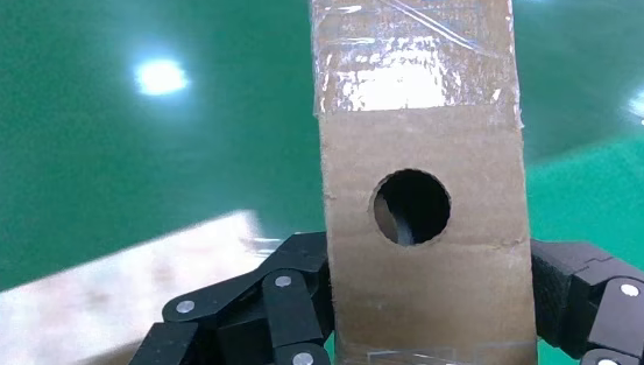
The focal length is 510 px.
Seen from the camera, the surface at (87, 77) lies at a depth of 77.1 cm.
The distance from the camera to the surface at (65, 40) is 79.4 cm.
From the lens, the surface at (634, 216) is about 68.1 cm away.
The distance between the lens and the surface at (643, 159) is 72.2 cm.
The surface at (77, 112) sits 75.0 cm from the camera.
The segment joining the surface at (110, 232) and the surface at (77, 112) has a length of 18.5 cm.
